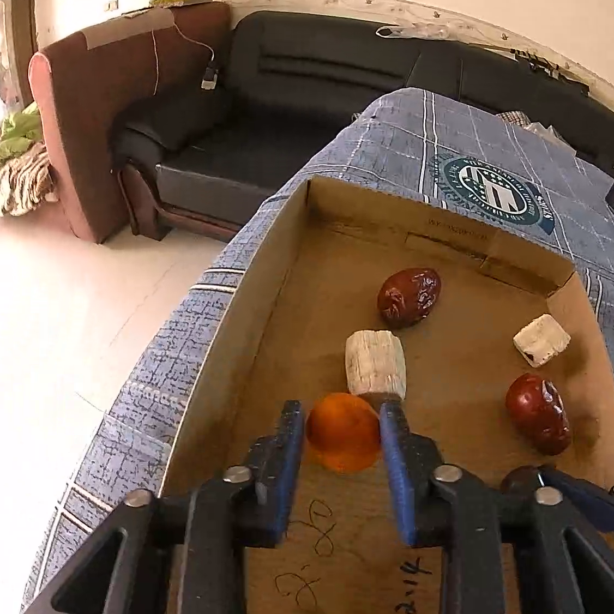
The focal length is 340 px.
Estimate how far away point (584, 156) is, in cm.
94.7
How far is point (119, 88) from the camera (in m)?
0.790
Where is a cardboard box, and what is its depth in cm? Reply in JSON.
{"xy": [214, 370], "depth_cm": 11.9}
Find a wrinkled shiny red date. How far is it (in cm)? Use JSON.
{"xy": [539, 414], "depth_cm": 14.0}
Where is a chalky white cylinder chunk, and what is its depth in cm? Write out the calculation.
Position in the image: (375, 363)
Endpoints: (345, 365), (405, 365)
Apparent span = 405 - 345 = 60 px
Real span ~ 2.6 cm
Depth = focal length * real span / apparent span = 340 * 2.6 / 60 = 14.7 cm
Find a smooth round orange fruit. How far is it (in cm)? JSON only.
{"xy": [343, 438], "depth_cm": 11.6}
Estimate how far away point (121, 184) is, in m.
1.045
